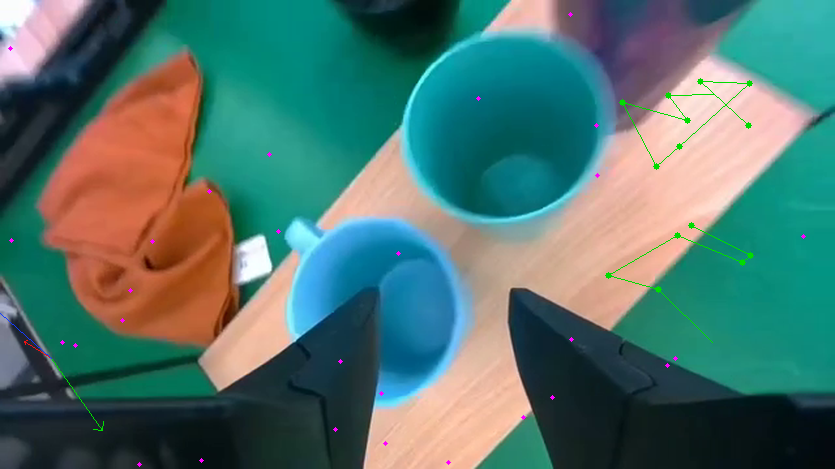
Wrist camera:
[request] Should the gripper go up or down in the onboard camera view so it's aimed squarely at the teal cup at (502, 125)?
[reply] To line up on the teal cup at (502, 125), the camera view shows the gripper should go up.
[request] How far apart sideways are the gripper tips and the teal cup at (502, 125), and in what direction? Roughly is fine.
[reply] Centering the tool tip on the teal cup at (502, 125) calls for a sideways translation of 0.04m to the right.
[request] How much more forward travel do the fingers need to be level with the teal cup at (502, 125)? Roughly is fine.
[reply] Only counting the approach direction, the teal cup at (502, 125) is forward of the fingertip plane by 0.15m.
